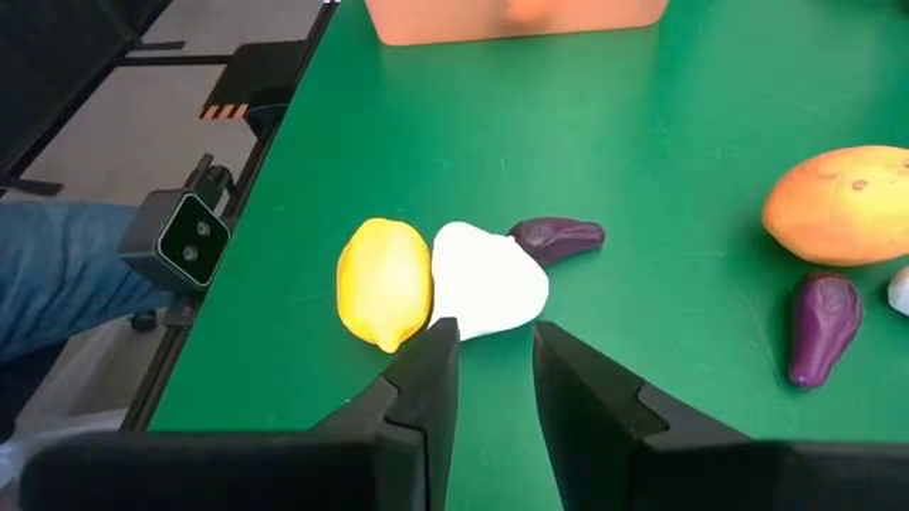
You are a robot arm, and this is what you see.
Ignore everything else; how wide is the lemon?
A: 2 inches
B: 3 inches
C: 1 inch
A: 2 inches
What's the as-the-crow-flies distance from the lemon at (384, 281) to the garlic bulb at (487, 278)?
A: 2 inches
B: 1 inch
A: 2 inches
